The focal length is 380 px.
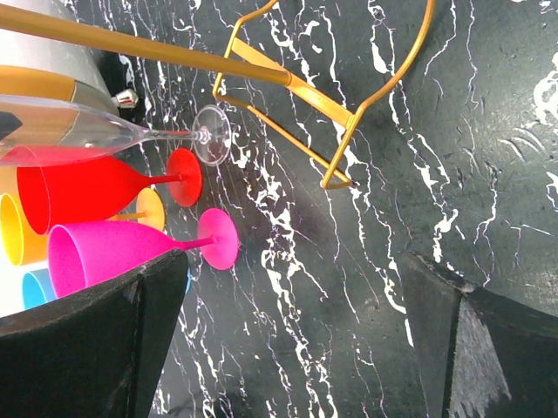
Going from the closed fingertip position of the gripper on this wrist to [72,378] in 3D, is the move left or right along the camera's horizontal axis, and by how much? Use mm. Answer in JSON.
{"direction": "left", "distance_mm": 47}

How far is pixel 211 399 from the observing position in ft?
1.704

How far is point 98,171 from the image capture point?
38.8 cm

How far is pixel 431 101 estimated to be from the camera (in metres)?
0.271

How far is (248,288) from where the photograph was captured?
43.7 centimetres

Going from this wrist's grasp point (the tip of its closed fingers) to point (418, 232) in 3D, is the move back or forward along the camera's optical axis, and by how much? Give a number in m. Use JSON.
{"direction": "forward", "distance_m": 0.140}

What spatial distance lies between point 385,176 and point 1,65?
0.393 m

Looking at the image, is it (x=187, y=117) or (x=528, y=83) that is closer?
(x=528, y=83)

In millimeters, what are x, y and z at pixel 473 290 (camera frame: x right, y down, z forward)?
(51, 21, 95)

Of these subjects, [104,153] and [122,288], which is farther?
[104,153]

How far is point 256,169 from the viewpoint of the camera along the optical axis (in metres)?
0.404

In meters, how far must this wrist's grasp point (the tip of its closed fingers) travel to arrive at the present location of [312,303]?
0.239

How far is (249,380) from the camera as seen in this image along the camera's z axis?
457 millimetres

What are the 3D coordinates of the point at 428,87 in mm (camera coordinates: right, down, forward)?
(111, -90, 271)

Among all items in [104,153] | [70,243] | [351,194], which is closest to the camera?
[351,194]

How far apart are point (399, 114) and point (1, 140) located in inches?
11.75

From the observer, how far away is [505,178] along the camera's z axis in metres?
0.243

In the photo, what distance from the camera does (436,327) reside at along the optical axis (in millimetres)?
105

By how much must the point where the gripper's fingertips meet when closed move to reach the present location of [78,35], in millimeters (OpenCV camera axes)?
(-104, -105, 45)

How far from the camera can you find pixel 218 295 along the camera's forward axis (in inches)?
18.85

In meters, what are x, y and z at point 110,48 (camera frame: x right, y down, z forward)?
(-0.089, -0.085, 0.208)

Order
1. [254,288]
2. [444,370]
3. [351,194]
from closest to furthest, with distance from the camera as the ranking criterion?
[444,370], [351,194], [254,288]

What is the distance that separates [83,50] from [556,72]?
20.93 inches

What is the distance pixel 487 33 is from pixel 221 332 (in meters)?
0.424

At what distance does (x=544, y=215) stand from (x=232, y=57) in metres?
0.328

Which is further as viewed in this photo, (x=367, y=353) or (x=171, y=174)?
(x=171, y=174)

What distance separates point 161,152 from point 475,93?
39.9 centimetres
